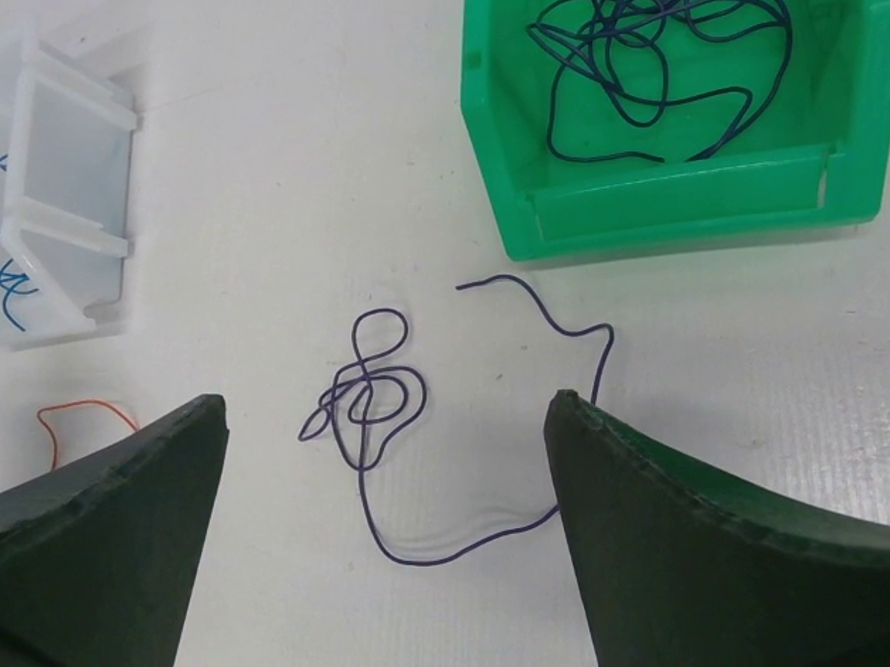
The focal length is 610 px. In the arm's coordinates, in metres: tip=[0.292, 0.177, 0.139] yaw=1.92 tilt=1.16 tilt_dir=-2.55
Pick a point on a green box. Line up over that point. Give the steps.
Green box: pixel (794, 177)
Going straight down, the gripper lands at: (532, 430)
Gap right in the picture: about 0.100 m
Gap up in the picture: about 0.073 m
Picture right, in the arm's axes = (cos(yaw), sin(yaw)) = (cos(1.92), sin(1.92)) = (-0.342, 0.940)
Picture up, in the arm's axes = (-sin(yaw), cos(yaw)) = (-0.940, -0.342)
Move = gap right * picture right + gap up * picture up = 0.100 * (-0.342, 0.940) + 0.073 * (-0.940, -0.342) = (-0.103, 0.069) m
Target = tip + move = (0.292, 0.177) + (-0.103, 0.069) = (0.189, 0.246) m
Distance to move = sqrt((-0.103)^2 + 0.069^2) = 0.124 m
Lined up already (within 0.02 m)? 0.124 >= 0.02, so no
